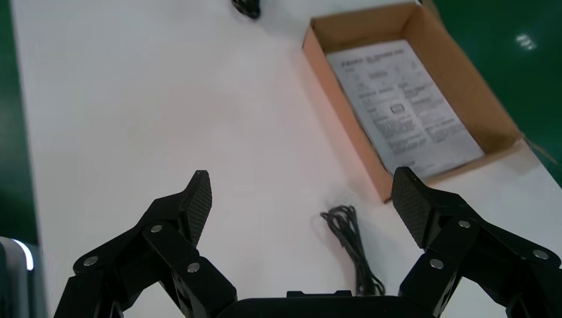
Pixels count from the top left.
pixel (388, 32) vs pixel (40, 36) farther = pixel (388, 32)
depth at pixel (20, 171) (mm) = 274
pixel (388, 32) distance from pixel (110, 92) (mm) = 393
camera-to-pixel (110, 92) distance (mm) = 326
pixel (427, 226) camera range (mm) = 116
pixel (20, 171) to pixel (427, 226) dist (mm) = 348
